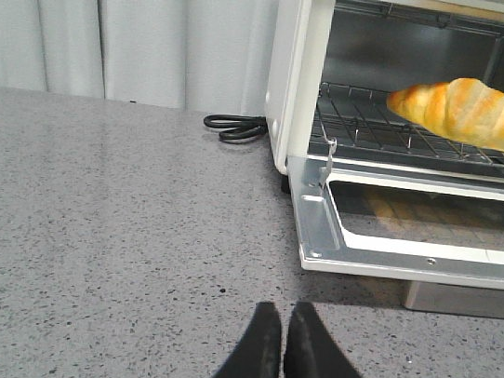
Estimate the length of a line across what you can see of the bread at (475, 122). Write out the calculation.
Physical size: about 5.2 cm
Endpoints: (471, 143), (485, 85)
Size in the image = sqrt((485 - 471)^2 + (143 - 85)^2) = 60 px
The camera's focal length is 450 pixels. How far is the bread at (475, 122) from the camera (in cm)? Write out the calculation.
Distance = focal length * physical size / size in the image = 450 * 5.2 / 60 = 39.0 cm
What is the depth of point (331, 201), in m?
0.346
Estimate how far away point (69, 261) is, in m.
0.292
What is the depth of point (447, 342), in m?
0.276
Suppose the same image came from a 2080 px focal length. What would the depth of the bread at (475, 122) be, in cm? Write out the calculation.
Distance = focal length * physical size / size in the image = 2080 * 5.2 / 60 = 180.3 cm
